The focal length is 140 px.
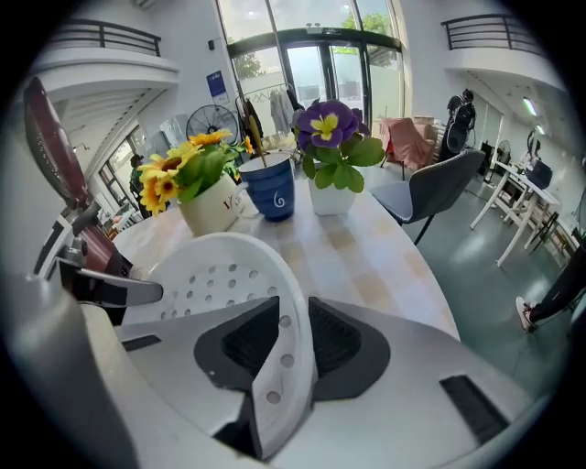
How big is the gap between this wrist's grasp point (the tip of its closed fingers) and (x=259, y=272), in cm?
4.2

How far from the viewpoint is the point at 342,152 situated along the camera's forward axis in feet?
0.407

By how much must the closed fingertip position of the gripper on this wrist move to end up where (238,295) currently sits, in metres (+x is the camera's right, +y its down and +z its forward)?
(-0.049, 0.011, 0.023)

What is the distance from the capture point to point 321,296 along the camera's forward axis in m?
0.128

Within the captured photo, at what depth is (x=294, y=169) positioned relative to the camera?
7.725 ft

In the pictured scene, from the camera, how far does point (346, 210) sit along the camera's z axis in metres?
0.202

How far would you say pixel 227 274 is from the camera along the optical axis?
0.143 meters

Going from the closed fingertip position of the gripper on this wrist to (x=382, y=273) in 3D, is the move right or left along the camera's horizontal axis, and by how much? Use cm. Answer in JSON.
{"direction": "right", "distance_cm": 10.2}

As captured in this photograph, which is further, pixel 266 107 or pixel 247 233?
pixel 266 107

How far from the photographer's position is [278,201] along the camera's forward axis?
19.0 centimetres

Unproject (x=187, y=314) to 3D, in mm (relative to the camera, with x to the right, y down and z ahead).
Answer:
(-115, 90, 116)

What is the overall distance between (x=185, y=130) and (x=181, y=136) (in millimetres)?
135

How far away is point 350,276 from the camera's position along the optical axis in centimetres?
13.7

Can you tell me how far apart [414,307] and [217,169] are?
30.8 centimetres

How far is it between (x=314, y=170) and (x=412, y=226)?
1.344 m

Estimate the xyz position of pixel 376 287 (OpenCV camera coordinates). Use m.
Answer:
(0.084, 0.055, 0.121)

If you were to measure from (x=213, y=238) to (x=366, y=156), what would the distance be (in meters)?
0.180

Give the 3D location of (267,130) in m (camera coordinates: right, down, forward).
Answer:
(-0.500, -2.023, 2.375)

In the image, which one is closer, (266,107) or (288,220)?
(288,220)

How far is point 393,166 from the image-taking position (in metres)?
1.941

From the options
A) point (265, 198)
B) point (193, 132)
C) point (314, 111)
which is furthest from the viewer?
point (193, 132)

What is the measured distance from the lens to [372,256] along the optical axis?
14.7cm

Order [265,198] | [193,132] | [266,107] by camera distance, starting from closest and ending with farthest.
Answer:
1. [265,198]
2. [193,132]
3. [266,107]

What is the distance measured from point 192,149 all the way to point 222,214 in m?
0.111

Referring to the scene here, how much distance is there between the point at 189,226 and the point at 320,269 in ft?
0.769
